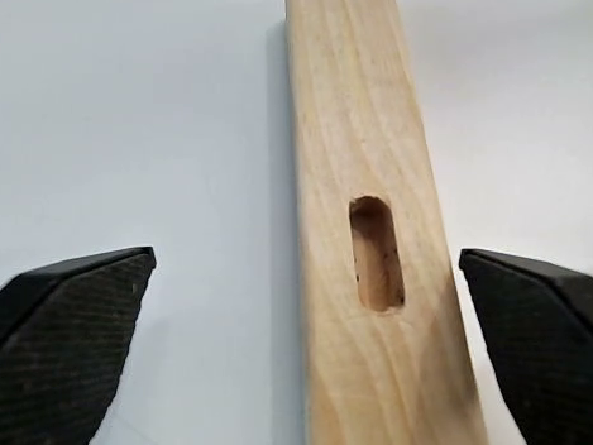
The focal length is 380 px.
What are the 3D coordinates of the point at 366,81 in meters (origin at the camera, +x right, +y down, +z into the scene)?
(0.020, -0.040, 0.110)

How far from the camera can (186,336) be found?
11.5cm

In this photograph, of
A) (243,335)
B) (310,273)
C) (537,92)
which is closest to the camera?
(310,273)

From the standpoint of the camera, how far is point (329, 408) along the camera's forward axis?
0.08 metres

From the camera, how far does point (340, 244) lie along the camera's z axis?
3.61 inches

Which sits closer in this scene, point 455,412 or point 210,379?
point 455,412

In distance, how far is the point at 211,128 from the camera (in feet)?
0.46

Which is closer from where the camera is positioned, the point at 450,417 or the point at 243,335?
the point at 450,417

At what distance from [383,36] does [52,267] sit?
0.11 m

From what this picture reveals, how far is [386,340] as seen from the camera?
0.08 m

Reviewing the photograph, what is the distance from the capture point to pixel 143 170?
0.445 ft

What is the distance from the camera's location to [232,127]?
0.14 m

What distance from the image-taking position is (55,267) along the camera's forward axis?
0.235 ft

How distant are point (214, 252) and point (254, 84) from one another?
67 millimetres

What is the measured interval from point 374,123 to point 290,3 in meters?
0.05

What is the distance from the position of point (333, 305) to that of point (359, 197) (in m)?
0.03

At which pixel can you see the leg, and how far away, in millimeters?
(366, 129), 105 millimeters

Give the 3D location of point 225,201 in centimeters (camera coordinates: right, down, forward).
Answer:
(-2.4, -0.7, 13.0)
